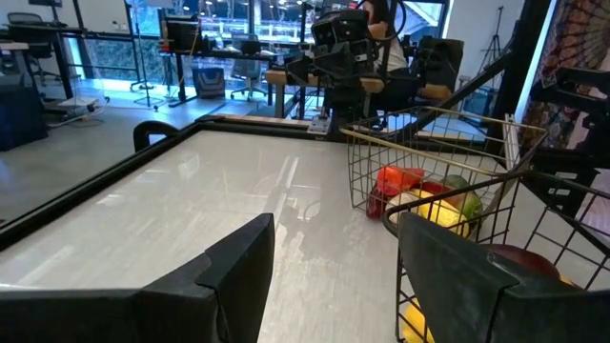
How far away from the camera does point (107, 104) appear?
13.907 ft

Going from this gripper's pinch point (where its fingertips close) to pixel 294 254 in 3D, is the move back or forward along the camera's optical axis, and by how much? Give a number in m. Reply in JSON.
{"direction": "forward", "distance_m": 0.259}

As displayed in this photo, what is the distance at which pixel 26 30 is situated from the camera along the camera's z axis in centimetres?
308.0

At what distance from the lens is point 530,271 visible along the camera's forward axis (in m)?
0.065

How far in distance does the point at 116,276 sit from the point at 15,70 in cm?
391.4

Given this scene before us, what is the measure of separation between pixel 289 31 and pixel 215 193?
387.6 centimetres

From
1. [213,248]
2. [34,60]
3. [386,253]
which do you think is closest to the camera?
[213,248]

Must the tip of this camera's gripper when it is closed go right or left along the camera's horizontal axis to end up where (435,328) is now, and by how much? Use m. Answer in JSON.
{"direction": "right", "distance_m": 0.024}

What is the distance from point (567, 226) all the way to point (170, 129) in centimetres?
75.4

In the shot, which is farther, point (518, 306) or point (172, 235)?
point (172, 235)

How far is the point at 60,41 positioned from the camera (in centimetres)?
359.3

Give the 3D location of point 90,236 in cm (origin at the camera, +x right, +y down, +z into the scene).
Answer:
(-26.9, 7.7, 37.7)

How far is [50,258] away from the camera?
338 millimetres

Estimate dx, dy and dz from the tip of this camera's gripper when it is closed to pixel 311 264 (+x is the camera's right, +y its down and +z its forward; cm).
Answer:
(-0.6, 8.4, 24.5)

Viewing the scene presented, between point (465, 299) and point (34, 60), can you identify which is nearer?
point (465, 299)

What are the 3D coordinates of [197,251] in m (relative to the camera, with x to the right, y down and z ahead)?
(-0.131, 0.091, 0.365)

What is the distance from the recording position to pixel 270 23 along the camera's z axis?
3846mm

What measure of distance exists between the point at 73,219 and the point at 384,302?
405 mm

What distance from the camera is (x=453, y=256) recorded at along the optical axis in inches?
2.88

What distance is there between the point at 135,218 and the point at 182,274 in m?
0.411

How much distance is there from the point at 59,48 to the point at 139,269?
4581 mm

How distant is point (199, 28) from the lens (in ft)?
11.562

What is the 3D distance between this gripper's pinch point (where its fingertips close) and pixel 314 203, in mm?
373

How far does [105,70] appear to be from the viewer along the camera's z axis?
13.616ft

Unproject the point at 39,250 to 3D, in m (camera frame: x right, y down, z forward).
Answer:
(-0.306, 0.086, 0.348)

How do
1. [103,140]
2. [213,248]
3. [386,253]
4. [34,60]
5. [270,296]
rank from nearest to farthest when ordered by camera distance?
[213,248] → [270,296] → [386,253] → [103,140] → [34,60]
